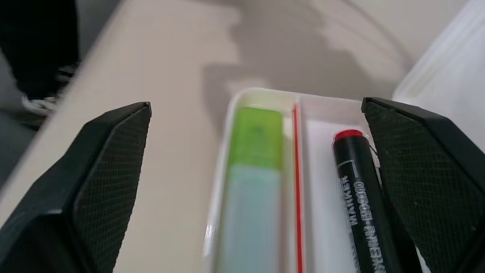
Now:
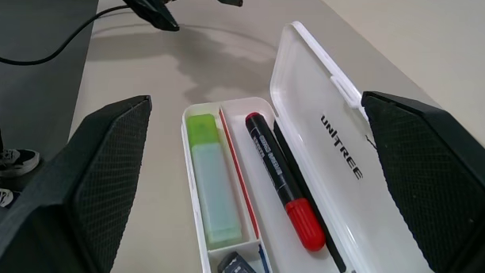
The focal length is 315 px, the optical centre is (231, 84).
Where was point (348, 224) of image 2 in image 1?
out of view
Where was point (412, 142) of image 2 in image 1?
on the gripper
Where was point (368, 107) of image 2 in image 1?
on the gripper
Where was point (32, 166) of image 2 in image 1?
hidden
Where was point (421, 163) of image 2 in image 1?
on the gripper
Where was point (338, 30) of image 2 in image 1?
out of view
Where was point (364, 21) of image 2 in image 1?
out of view
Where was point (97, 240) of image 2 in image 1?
on the gripper
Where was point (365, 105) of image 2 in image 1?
on the gripper
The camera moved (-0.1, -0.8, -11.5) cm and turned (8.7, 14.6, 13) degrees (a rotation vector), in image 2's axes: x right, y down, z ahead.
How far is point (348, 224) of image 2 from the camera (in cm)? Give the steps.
In image 1: out of view, so can't triangulate
Depth by eye ≈ 21.5 cm
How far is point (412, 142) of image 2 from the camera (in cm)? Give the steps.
In image 1: it moves with the camera, so can't triangulate
Depth by eye ≈ 7.6 cm
